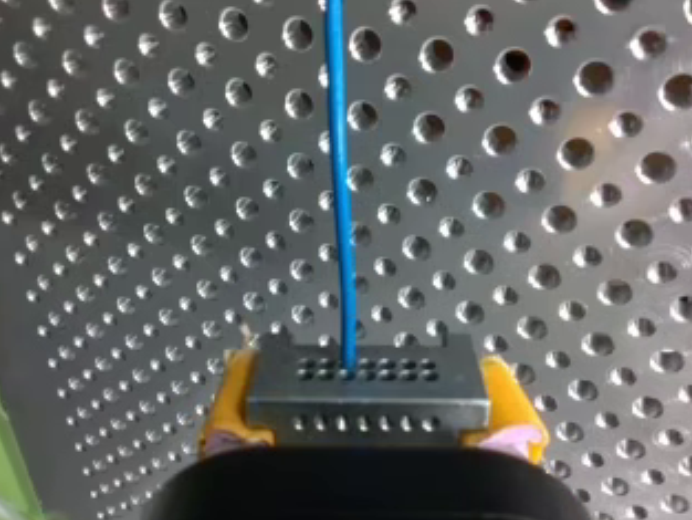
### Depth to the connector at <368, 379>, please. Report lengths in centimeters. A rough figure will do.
approximately 11 cm

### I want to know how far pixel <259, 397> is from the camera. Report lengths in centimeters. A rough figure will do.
approximately 11 cm

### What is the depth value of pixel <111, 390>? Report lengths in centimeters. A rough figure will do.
approximately 32 cm

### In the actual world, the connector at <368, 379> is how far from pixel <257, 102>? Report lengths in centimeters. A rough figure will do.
approximately 12 cm

